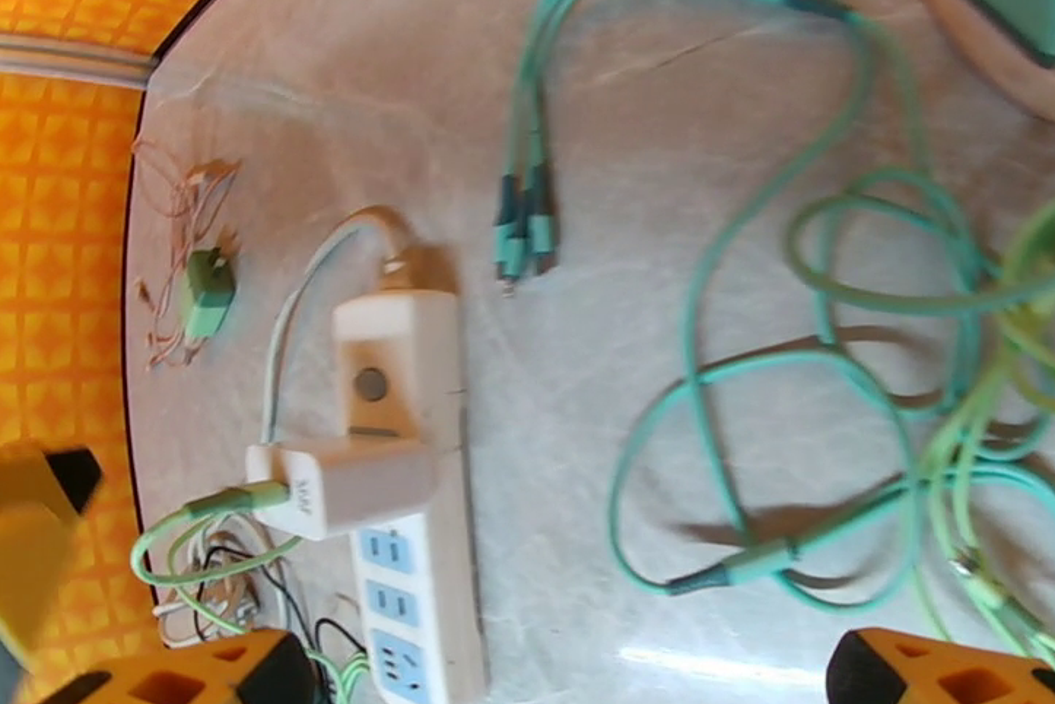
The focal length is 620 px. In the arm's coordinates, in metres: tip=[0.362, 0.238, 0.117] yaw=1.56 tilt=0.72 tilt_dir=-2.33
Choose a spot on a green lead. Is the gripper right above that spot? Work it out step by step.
Green lead: at (212, 507)
Where the gripper would land: (767, 503)
Offset right in the picture ≈ -0.134 m
Offset up in the picture ≈ 0.000 m
Picture right, in the arm's axes = (cos(yaw), sin(yaw)) = (cos(1.56), sin(1.56)) = (0.011, 1.000)
Picture up, in the arm's axes = (-sin(yaw), cos(yaw)) = (-1.000, 0.011)
Move = offset right × picture right + offset up × picture up = -0.134 × (0.011, 1.000) + 0.000 × (-1.000, 0.011) = (-0.001, -0.134) m
Goal = tip + move = (0.362, 0.238) + (-0.001, -0.134) = (0.361, 0.104) m
Length of the move = √((-0.001)² + (-0.134)²) = 0.134 m
Lined up (within 0.02 m)? 0.134 ≥ 0.02, so no
